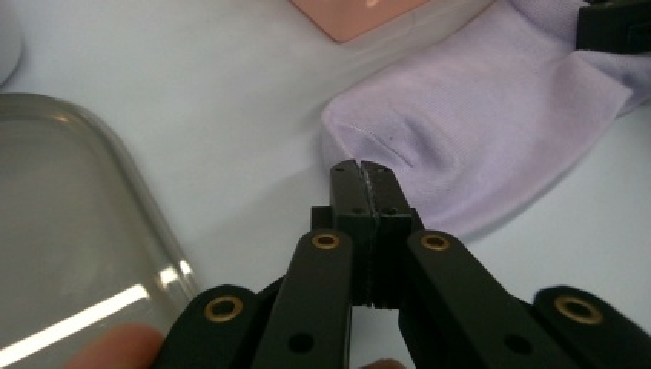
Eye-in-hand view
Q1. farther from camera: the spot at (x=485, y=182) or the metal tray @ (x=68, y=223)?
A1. Looks like the spot at (x=485, y=182).

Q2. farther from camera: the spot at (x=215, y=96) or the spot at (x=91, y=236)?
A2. Looks like the spot at (x=215, y=96).

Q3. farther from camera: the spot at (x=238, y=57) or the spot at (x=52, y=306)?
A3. Looks like the spot at (x=238, y=57).

